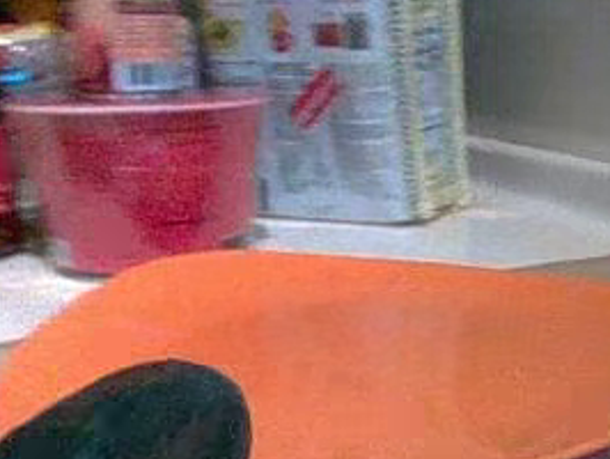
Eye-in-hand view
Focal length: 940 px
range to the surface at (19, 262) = 49.7 cm.
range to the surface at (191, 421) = 9.0 cm.
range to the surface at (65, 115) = 43.1 cm.
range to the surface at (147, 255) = 45.0 cm.
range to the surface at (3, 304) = 42.6 cm.
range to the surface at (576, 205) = 54.7 cm.
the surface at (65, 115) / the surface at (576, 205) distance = 29.0 cm.
